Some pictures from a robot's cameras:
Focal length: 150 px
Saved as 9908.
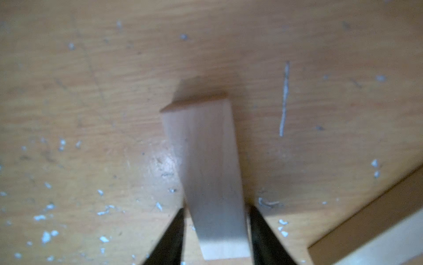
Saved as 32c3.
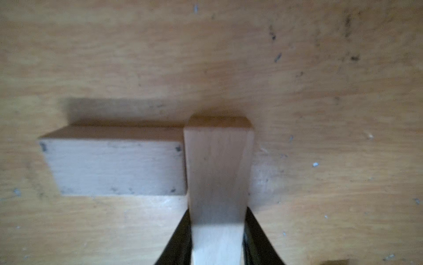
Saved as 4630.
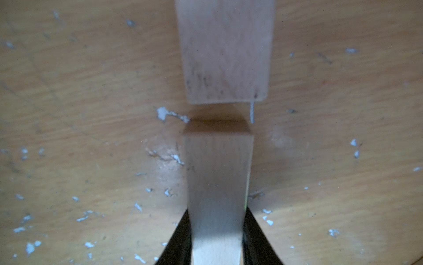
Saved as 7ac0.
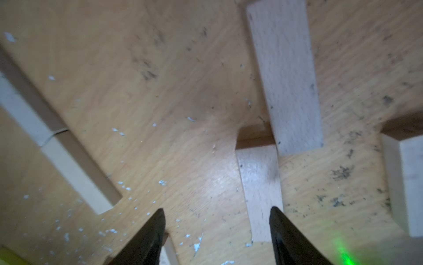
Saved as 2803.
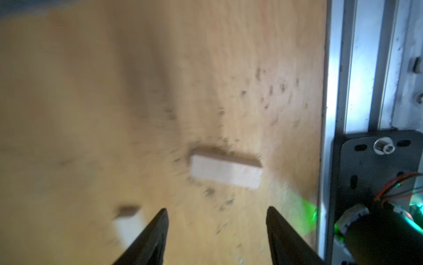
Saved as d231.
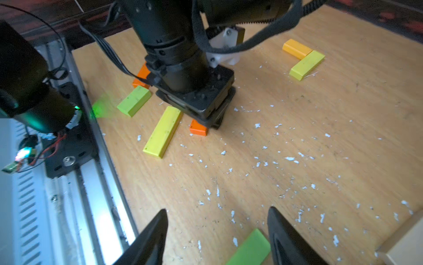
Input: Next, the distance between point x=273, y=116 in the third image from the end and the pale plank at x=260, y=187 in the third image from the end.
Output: 5 cm
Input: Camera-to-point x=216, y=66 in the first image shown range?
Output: 6 cm
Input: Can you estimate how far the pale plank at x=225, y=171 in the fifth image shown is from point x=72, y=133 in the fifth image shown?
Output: 18 cm
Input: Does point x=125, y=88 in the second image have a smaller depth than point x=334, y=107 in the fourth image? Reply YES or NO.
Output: YES
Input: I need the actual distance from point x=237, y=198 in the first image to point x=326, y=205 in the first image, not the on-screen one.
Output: 6 cm
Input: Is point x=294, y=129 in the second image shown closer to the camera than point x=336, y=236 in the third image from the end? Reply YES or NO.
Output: YES
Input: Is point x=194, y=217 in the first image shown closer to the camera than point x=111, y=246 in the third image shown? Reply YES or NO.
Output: YES
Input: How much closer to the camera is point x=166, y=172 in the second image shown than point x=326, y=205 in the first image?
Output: 2 cm
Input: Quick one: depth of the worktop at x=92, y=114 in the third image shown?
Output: 7 cm
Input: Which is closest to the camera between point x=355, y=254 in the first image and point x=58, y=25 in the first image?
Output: Point x=58, y=25 in the first image
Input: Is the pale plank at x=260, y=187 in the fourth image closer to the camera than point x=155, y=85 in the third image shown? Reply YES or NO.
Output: NO
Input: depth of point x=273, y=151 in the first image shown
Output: 8 cm
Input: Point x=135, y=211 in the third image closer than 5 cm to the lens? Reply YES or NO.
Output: NO
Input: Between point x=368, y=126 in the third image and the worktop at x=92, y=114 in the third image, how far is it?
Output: 13 cm
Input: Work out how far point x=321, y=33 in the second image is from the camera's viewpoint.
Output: 6 cm
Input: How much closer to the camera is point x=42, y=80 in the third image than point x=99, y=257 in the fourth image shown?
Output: 16 cm
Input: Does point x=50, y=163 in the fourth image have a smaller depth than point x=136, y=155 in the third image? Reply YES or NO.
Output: NO
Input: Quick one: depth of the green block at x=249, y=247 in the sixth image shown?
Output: 17 cm
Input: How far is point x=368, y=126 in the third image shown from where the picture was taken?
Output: 7 cm
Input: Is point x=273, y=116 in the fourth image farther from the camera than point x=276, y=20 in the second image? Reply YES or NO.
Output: YES
